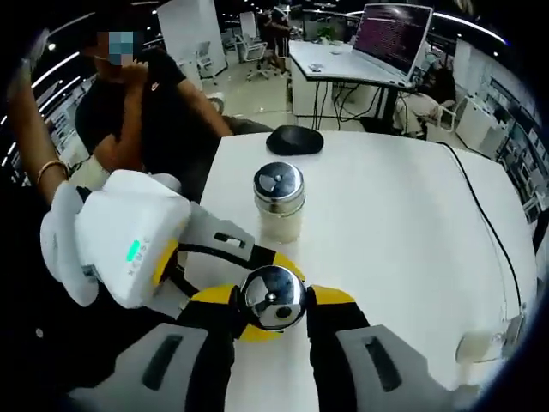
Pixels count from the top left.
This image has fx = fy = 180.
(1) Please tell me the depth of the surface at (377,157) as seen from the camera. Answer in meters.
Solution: 0.254 m
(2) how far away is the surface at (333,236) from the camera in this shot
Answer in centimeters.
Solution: 19.7 cm
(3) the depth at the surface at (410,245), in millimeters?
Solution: 183 mm
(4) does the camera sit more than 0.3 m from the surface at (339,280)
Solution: no
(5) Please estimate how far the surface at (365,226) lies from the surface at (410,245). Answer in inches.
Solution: 2.9 in
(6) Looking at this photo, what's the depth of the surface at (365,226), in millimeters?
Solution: 201 mm
